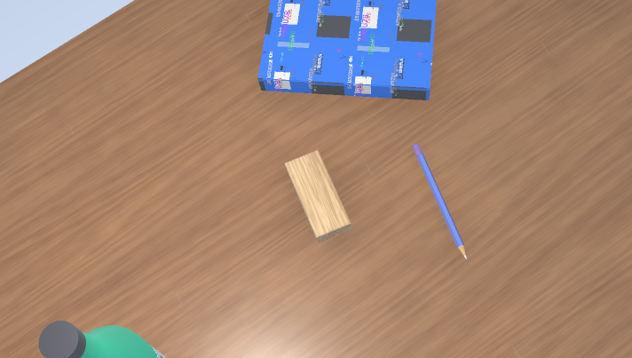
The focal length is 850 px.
distance camera the book at column 349, row 40
Give it in cm. Answer in JSON.
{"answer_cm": 101.5}
What's the range from the camera to the block at column 318, row 196 (cm)? Answer in JSON.
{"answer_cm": 94.8}
Range to the pencil at column 439, row 199 (cm)? Answer in JSON.
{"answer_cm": 95.0}
